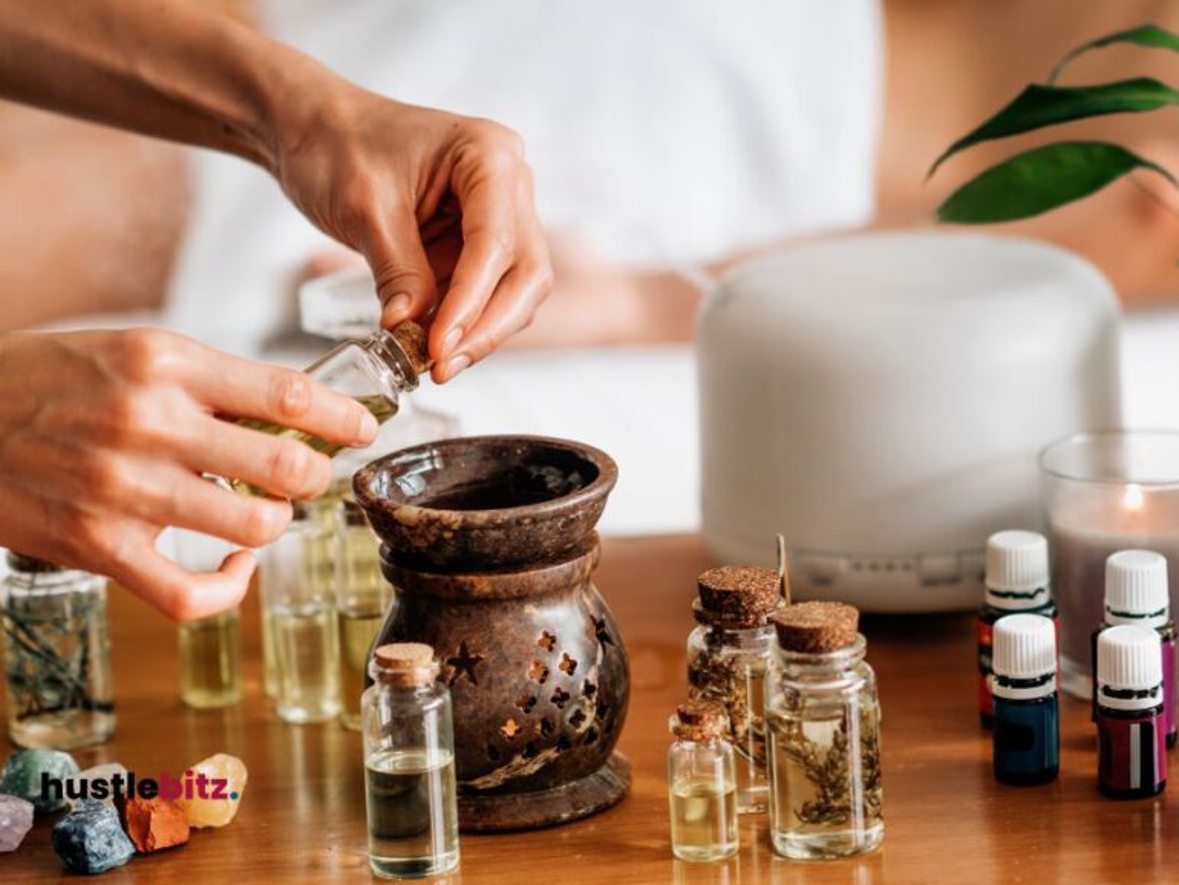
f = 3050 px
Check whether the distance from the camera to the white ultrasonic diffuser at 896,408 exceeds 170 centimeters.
no
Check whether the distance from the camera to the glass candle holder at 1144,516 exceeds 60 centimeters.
yes
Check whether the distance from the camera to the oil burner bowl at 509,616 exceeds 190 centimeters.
no
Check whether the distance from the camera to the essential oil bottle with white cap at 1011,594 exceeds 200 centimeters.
no
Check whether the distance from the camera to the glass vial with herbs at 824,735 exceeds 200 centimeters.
no
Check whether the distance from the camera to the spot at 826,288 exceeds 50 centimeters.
yes
